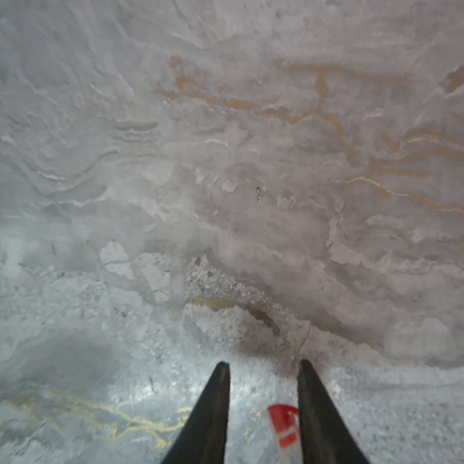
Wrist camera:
Q1. What lateral offset separates the small red pen cap at (284,425) from the gripper's fingertips (metres)? Answer in JSON. Count right as positive.
A1. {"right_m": 0.007}

Q2. how much up/down does the arm need to go, in the gripper frame, to face the small red pen cap at (284,425) straight on
Use metres. Answer in JSON. Use signs: + is down.
A2. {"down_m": 0.027}

